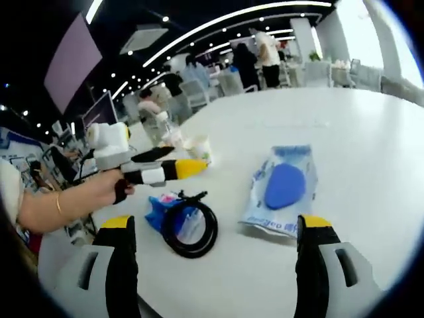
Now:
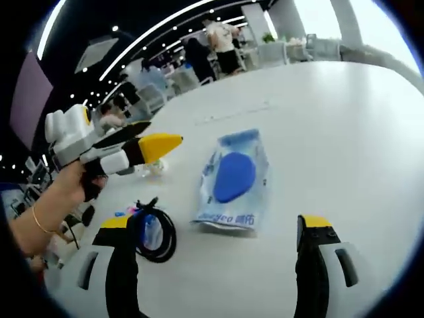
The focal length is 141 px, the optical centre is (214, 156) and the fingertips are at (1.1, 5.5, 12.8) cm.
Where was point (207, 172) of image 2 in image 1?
[258, 177]
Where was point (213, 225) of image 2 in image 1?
[262, 229]
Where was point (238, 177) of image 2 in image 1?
[289, 187]
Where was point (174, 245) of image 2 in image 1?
[213, 242]
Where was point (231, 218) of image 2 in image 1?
[280, 225]
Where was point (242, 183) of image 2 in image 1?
[292, 194]
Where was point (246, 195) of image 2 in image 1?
[295, 206]
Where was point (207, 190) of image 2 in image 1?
[257, 194]
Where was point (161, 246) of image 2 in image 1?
[200, 242]
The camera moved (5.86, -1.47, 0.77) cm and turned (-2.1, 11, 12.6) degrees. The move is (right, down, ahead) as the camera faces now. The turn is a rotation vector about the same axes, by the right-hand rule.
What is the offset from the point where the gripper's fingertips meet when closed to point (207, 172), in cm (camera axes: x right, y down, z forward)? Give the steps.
Match in image 1: (258, 177)
Lens distortion: too large to triangulate
Depth ≈ 29.2 cm
Right of the camera = (x - centre x) * depth / focal length = (207 - 214) * 29.2 / 141 = -1.4 cm
Down from the camera = (y - centre y) * depth / focal length = (172 - 156) * 29.2 / 141 = 3.3 cm
Offset = (right, down, depth) - fingertips = (-1.4, 3.3, 29.2) - (1.1, 5.5, 12.8) = (-2.5, -2.2, 16.4) cm
Is that point where the fingertips would close? no
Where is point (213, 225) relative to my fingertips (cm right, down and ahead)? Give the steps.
Match in image 1: (262, 229)
Lens distortion: too large to triangulate
Depth ≈ 18.6 cm
Right of the camera ≈ -0.1 cm
Down from the camera ≈ 10.0 cm
Offset = (right, down, depth) - fingertips = (-0.1, 10.0, 18.6) - (1.1, 5.5, 12.8) = (-1.2, 4.5, 5.8) cm
Is that point where the fingertips would close? no
